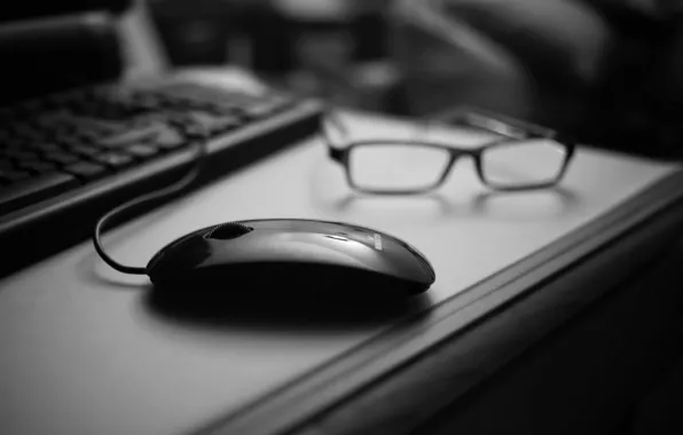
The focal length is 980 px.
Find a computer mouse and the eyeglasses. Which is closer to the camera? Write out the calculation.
Computer mouse: at (290, 262), depth ≈ 37.6 cm
Eyeglasses: at (436, 158), depth ≈ 55.4 cm
Compare the depths: 37.6 < 55.4
Answer: computer mouse
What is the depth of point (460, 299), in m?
0.388
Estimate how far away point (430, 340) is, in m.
0.363
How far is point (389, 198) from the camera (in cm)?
49.1
